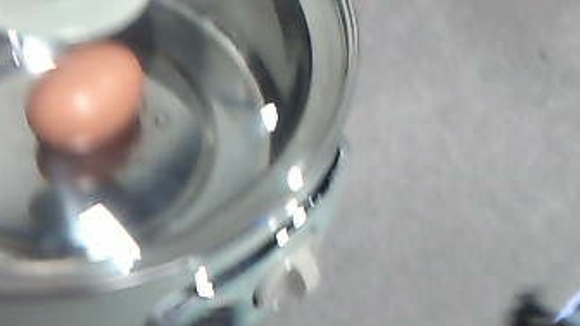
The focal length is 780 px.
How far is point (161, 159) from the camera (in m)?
0.42
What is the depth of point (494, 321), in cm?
45.0
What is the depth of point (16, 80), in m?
0.41
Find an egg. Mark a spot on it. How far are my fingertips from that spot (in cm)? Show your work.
Where the fingertips would meet: pixel (374, 324), depth ≈ 13.3 cm
Egg: pixel (83, 104), depth ≈ 36.5 cm
Forward = object depth - fingertip depth = 36.5 - 13.3 = 23.2 cm
Right of the fingertips ≈ -13.5 cm
Down from the fingertips ≈ -5.6 cm
Straight-line distance = sqrt(forward^2 + right^2 + down^2) = sqrt(23.2^2 + (-13.5)^2 + (-5.6)^2) = 27.4 cm
